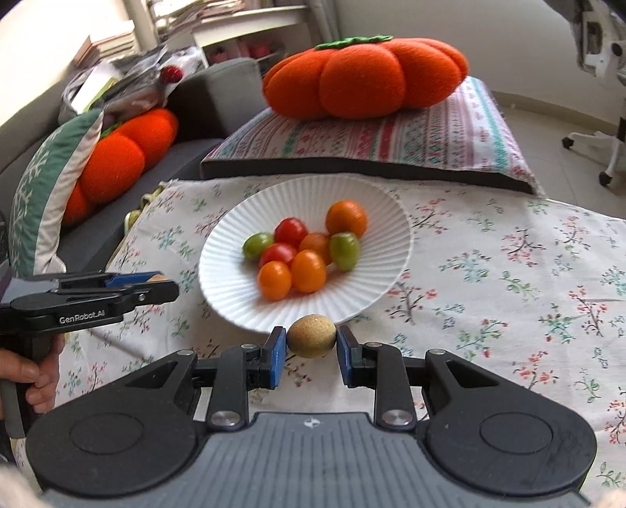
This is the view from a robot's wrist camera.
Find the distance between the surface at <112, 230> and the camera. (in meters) 0.432 m.
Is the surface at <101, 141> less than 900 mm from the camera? Yep.
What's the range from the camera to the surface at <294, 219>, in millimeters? 309 mm.
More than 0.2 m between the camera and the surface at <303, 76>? Yep.
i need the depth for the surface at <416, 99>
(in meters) 0.346 m.
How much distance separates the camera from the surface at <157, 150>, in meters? 0.511 m.
